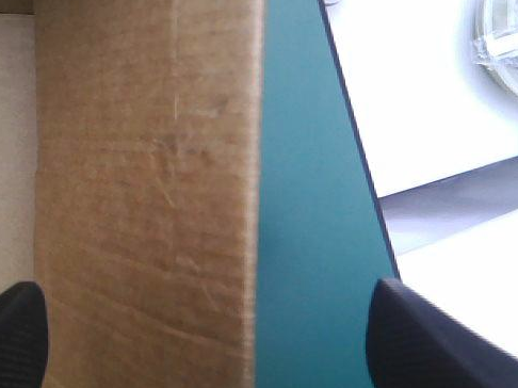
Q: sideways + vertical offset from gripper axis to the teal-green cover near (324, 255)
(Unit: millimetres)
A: 48 millimetres right, 27 millimetres down
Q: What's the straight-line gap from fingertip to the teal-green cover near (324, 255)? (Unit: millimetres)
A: around 96 millimetres
